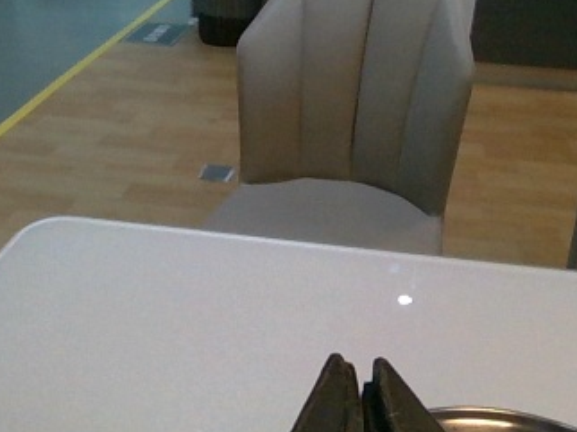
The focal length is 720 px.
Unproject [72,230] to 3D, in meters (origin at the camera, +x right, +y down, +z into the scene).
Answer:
(-0.247, 0.017, 0.820)

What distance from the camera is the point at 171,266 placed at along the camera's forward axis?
761 mm

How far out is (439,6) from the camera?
1316 millimetres

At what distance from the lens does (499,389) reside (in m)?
0.62

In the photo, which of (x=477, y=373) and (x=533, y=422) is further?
(x=477, y=373)

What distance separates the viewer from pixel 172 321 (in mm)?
683

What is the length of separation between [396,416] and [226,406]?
527mm

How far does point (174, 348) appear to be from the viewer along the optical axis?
65.0 centimetres

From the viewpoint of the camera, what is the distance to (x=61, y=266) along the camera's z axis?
2.480ft

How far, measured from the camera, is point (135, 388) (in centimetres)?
60.4

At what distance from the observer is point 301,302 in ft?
2.35

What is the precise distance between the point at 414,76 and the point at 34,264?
0.88 m

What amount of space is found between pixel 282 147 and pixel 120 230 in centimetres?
76.1

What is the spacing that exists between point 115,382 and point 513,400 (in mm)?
341

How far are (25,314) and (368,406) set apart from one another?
65.7 cm

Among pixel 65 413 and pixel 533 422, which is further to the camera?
pixel 65 413

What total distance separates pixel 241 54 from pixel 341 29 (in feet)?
0.67

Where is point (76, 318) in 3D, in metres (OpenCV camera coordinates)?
(-0.203, 0.098, 0.683)

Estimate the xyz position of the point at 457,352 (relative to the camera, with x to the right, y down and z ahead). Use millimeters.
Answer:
(157, 127, 661)

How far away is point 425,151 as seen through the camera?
1.41 meters
